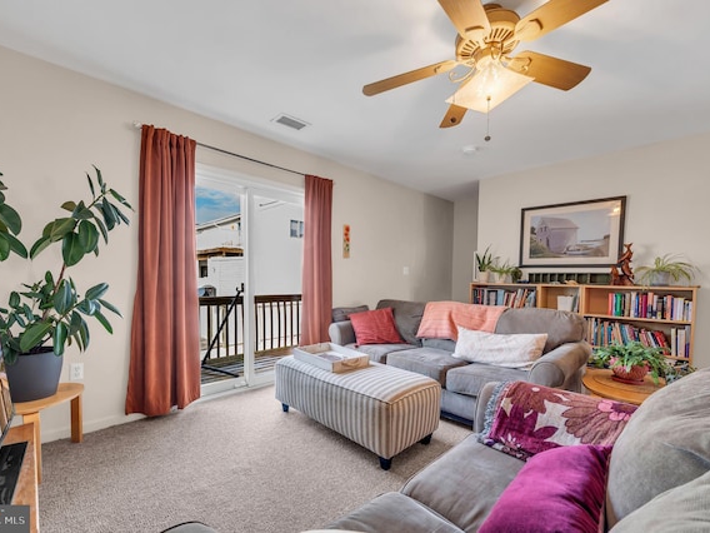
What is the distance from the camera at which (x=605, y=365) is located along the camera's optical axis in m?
2.98

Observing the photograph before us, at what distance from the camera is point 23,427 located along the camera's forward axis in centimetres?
122

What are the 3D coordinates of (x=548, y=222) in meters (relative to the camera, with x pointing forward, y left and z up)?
(3.93, -2.33, 0.54)

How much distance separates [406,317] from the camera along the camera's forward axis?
353cm

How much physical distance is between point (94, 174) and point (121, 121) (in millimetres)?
448

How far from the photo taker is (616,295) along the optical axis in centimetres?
332

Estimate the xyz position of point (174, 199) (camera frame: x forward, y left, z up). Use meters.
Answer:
(2.47, 1.45, 0.54)

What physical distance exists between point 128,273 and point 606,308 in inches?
181

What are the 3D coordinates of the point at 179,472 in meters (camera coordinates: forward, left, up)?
(1.76, 1.00, -1.17)

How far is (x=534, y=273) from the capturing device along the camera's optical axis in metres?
4.01

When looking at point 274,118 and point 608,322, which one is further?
point 608,322

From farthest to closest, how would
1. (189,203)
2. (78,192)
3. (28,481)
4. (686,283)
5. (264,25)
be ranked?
(686,283) → (189,203) → (78,192) → (264,25) → (28,481)

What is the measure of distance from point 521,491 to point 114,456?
7.41 ft

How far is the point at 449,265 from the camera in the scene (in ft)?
18.4

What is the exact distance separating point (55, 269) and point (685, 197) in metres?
5.31

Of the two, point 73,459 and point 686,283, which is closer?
point 73,459

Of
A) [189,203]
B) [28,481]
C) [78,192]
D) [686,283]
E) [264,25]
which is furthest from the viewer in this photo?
[686,283]

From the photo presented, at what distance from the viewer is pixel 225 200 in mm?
3056

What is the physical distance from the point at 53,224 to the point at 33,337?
2.07 ft

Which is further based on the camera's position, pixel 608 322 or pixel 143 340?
pixel 608 322

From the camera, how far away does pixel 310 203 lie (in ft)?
11.4

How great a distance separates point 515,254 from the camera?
4.18 meters

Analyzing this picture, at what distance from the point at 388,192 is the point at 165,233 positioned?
2964 mm
